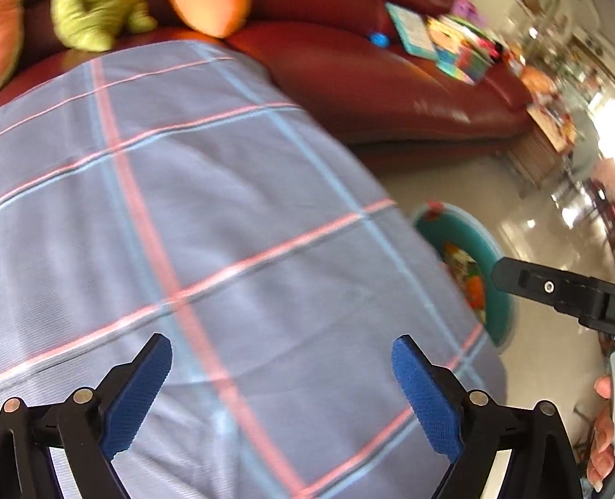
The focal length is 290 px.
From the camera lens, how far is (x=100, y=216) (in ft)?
0.56

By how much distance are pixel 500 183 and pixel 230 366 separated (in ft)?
6.29

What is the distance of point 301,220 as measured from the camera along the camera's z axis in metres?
0.22

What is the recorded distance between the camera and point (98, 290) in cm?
14.7

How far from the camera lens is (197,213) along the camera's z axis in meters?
0.20

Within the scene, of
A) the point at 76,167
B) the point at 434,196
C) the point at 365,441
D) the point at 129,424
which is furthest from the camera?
the point at 434,196

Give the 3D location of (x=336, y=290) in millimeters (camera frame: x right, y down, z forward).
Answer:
(21, 28, 197)

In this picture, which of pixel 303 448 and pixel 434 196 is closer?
pixel 303 448

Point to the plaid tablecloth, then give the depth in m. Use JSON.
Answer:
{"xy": [205, 220], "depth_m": 0.195}

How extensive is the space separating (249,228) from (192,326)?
0.267 feet

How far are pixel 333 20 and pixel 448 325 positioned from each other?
1.11m

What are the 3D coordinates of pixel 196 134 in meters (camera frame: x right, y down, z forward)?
(-0.102, -0.110, 0.238)

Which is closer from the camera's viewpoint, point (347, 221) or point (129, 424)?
point (129, 424)

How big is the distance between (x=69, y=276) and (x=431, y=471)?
29.5 centimetres

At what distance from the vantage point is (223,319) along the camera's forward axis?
16.5 cm

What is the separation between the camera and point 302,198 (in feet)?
0.76

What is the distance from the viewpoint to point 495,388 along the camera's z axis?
0.20m

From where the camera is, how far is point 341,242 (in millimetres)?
219
